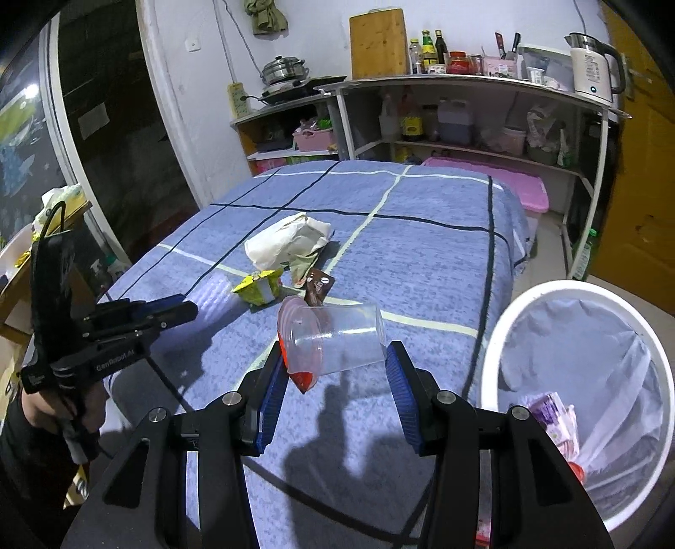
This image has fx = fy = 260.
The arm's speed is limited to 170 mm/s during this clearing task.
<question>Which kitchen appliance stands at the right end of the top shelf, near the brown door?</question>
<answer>Kettle</answer>
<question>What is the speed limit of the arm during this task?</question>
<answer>The arm's speed is limited to 170 mm/s.</answer>
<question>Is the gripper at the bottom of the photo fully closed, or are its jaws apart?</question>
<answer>The jaws of the gripper are apart, with a clear plastic cup between them.</answer>
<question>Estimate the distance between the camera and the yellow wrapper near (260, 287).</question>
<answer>~22.5 cm</answer>
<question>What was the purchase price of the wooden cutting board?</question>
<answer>The price of the cutting board cannot be determined from the photo.</answer>
